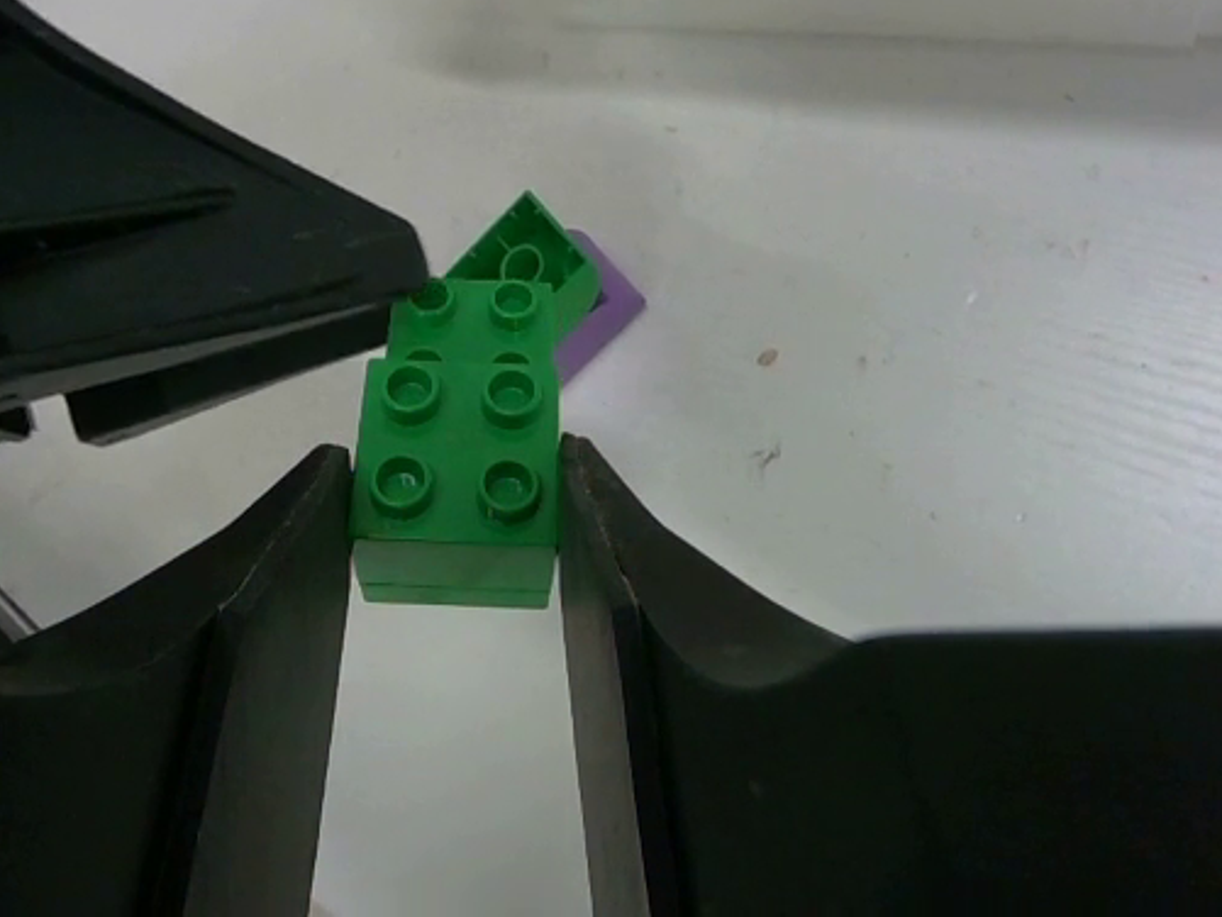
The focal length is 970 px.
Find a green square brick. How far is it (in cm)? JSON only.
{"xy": [454, 320], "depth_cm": 17.3}
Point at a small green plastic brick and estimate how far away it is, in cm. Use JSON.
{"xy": [525, 247], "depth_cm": 26.3}
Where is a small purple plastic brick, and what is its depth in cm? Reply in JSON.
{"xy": [618, 306], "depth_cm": 28.4}
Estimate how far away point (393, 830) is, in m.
0.286
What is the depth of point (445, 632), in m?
0.293
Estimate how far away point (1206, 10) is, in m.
0.209
